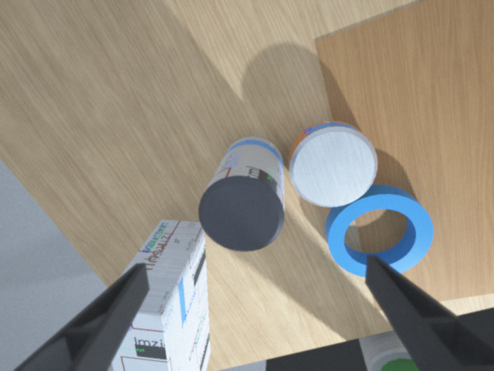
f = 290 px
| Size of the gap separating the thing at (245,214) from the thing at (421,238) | 7.2cm |
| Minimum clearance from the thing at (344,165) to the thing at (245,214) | 0.6cm |
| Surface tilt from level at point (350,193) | 0 degrees |
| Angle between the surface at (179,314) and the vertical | 0 degrees |
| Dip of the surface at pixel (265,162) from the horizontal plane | 90 degrees |
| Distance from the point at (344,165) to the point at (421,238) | 12.8cm |
